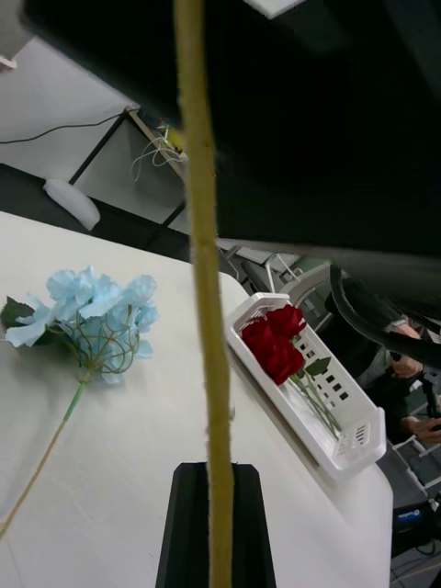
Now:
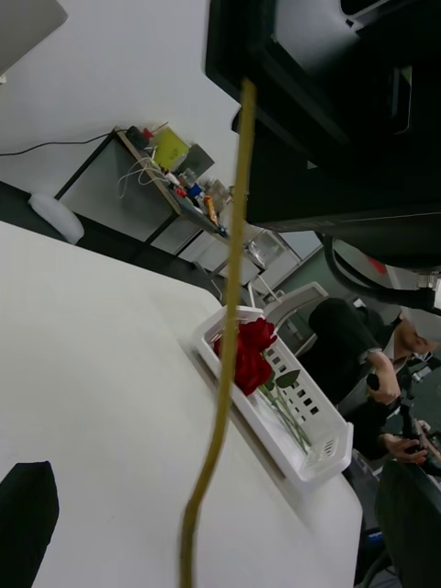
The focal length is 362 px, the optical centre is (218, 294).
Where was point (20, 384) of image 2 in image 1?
[63, 390]
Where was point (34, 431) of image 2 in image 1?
[81, 438]
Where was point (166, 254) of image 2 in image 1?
[182, 234]
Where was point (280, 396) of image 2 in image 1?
[310, 383]
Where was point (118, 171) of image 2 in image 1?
[132, 152]
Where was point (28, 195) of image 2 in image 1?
[43, 180]
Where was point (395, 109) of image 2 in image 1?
moved
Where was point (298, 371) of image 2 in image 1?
[328, 359]
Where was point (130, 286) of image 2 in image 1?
[156, 277]
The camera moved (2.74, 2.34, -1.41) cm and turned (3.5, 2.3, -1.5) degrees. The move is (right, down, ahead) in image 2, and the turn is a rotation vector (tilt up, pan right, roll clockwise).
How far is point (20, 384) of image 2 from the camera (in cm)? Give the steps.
Same point in image 1: (63, 390)
Lens distortion: small
Corrected for the turn = (63, 390) rotated by (-3.5, -2.3, 1.5) degrees = (40, 412)
Disparity in y = 412 - 384 = 28 px
Pixels from centre = 412 - 294 = 118 px
Depth = (focal length · move down - pixels from centre · move ahead) / disparity = (362 · 2.34 - 118 · (-1.41)) / 28 = (847.08 - (-166.38)) / 28 = 1013.46 / 28 = 36.2 cm
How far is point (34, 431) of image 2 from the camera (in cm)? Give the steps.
Same point in image 1: (81, 438)
Lens distortion: small
Corrected for the turn = (81, 438) rotated by (-3.5, -2.3, 1.5) degrees = (56, 463)
Disparity in y = 463 - 431 = 32 px
Pixels from centre = 463 - 294 = 169 px
Depth = (focal length · move down - pixels from centre · move ahead) / disparity = (362 · 2.34 - 169 · (-1.41)) / 32 = (847.08 - (-238.29)) / 32 = 1085.37 / 32 = 33.9 cm
